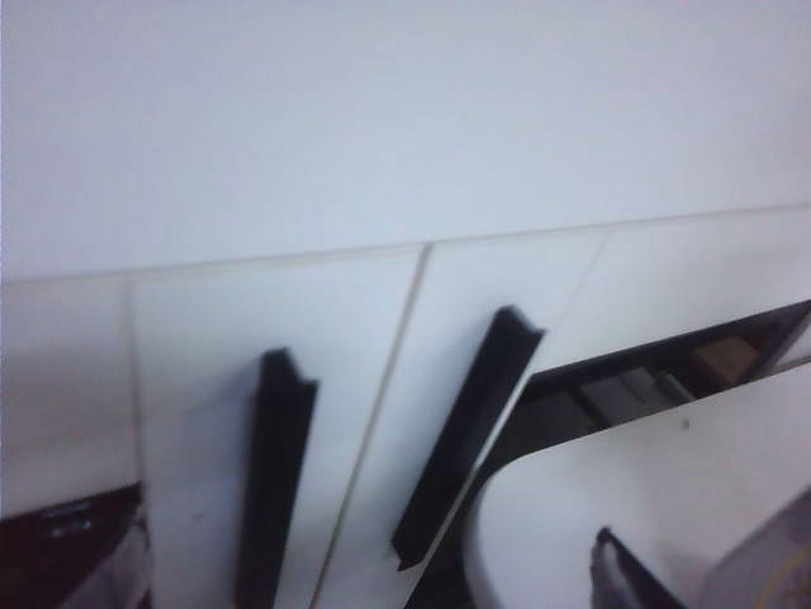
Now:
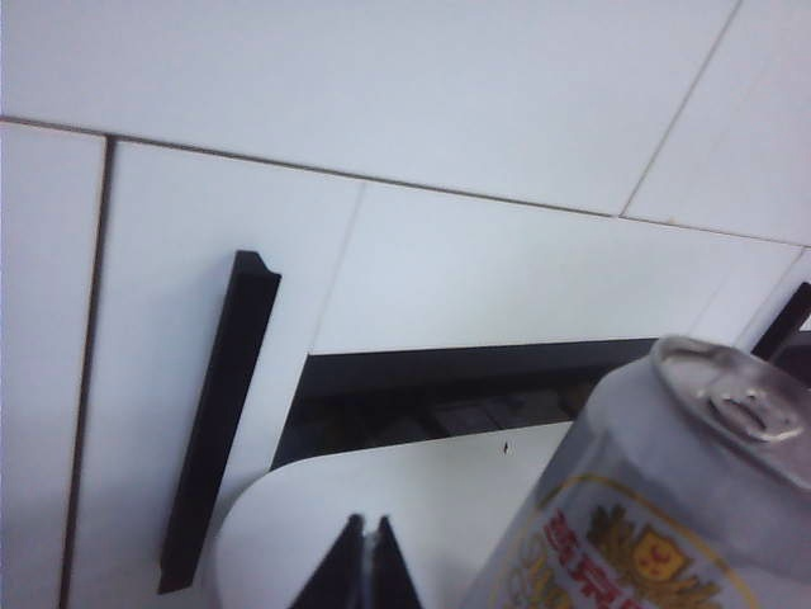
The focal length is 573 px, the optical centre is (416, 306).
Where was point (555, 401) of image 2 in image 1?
[721, 369]
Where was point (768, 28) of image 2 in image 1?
out of view
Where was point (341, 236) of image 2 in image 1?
[581, 277]
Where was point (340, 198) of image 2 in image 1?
[587, 247]
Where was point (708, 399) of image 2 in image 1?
out of view
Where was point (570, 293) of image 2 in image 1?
[759, 278]
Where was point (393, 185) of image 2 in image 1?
[633, 225]
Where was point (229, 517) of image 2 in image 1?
[481, 519]
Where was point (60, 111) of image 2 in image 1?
[393, 234]
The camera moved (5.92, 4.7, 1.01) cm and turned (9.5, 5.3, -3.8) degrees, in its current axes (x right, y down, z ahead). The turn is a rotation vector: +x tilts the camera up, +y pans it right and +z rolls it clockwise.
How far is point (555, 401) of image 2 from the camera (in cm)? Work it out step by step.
Same point in image 1: (721, 369)
Lens distortion: small
Corrected for the turn = (721, 369) rotated by (-9.5, -5.3, 3.8) degrees = (657, 481)
Shift in x = 657 - 555 = 102 px
Pixels from centre = 657 - 416 = 241 px
Depth = (focal length · move right - pixels from centre · move ahead) / shift = (573 · 5.92 - 241 · 1.01) / 102 = (3392.16 - 243.41) / 102 = 3148.75 / 102 = 30.9 cm
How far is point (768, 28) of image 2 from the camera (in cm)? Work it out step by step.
Same point in image 1: out of view, so can't triangulate
Depth ≈ 22.4 cm
